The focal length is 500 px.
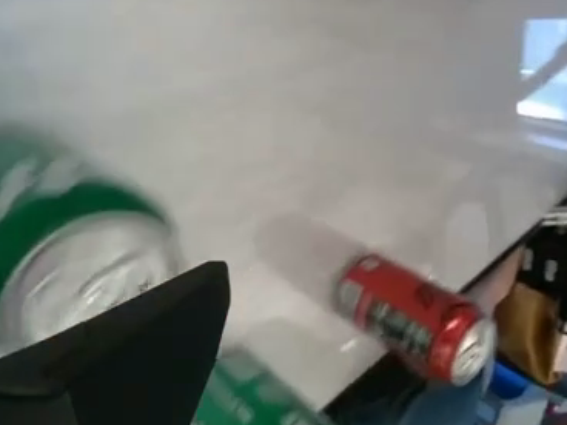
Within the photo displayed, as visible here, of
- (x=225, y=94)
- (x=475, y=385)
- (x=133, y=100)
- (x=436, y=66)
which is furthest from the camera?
(x=475, y=385)

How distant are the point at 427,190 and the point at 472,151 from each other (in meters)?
0.079

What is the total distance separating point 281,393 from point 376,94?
23.7cm

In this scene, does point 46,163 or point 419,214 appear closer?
point 46,163

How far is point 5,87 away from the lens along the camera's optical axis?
25.0cm

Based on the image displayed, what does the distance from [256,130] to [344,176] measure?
0.325ft

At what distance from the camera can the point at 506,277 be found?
732 mm

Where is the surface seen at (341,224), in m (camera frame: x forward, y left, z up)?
(0.427, -0.051, -0.010)

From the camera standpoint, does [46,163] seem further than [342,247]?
No

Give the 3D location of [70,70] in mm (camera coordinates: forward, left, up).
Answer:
(263, 106, 72)

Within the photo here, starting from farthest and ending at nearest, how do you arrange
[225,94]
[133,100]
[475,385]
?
[475,385]
[225,94]
[133,100]

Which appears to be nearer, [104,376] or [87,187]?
[104,376]

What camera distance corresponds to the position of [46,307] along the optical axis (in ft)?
0.526

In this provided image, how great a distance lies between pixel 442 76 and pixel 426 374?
0.262 m

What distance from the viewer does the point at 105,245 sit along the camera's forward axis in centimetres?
16.3

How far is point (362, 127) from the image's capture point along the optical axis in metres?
0.404

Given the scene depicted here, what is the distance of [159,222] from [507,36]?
45.2cm

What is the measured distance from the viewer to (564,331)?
32.96 inches

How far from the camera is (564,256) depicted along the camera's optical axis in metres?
0.781

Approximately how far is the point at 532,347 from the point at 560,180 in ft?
1.199

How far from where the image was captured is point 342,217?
426 millimetres

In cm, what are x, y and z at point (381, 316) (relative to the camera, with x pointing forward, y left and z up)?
(38.1, -7.6, -8.0)

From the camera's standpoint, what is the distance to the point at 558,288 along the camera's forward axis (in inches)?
32.00
